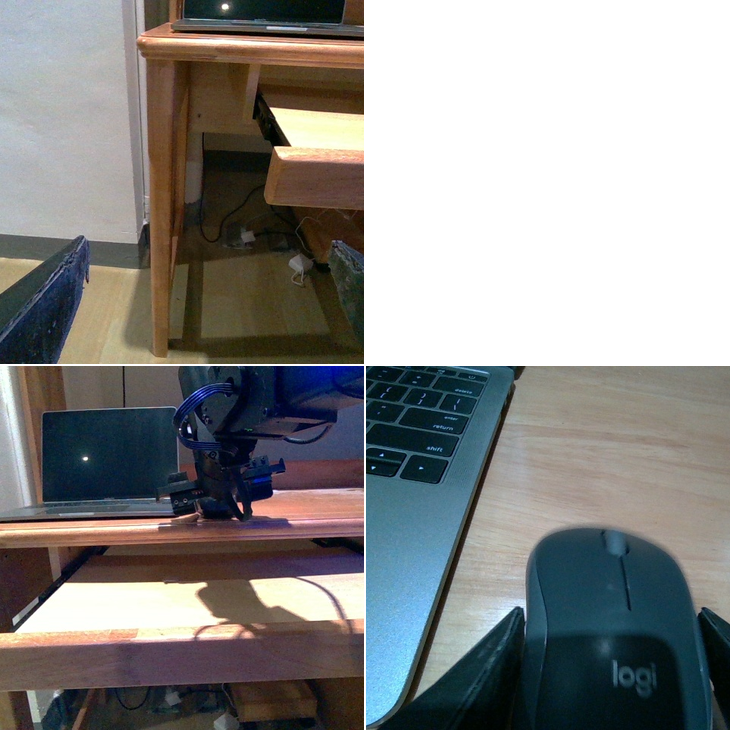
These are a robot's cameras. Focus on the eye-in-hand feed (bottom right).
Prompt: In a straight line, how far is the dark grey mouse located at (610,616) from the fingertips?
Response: 16 mm

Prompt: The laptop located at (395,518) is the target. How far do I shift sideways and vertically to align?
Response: left by 82 mm, up by 22 mm

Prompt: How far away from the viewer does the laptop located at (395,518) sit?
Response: 117 mm

